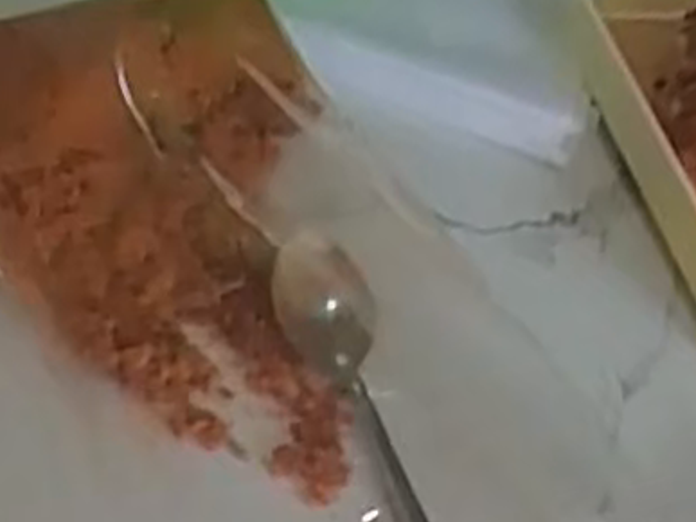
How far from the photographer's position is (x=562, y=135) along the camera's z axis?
63.0cm

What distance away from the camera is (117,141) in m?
0.529

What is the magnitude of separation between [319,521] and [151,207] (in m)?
0.146

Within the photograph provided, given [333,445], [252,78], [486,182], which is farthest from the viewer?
[486,182]

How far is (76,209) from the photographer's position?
1.747 feet

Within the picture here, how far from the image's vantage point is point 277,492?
0.487 metres

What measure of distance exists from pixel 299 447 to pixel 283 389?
0.027m

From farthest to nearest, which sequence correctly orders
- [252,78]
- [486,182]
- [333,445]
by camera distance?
[486,182] → [252,78] → [333,445]

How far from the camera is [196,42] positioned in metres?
0.545

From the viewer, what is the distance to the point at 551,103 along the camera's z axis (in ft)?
2.082

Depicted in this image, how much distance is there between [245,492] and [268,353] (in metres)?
0.060

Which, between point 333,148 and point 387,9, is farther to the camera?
point 387,9

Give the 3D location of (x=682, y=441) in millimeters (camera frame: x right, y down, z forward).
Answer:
(125, 70, 542)

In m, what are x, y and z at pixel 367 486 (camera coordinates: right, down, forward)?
(0.007, 0.082, 0.493)

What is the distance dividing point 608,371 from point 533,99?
0.470 ft

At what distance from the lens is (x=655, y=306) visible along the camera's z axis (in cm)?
58.4

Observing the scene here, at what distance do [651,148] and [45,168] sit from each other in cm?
26.9

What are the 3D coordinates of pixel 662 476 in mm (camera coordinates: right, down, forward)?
(115, 81, 528)

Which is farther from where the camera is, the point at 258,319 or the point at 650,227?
the point at 650,227

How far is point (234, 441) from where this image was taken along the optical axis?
49.7 centimetres

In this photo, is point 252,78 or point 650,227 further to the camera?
point 650,227

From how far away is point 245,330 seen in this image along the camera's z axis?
52.0cm

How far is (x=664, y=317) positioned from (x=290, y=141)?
16.9cm
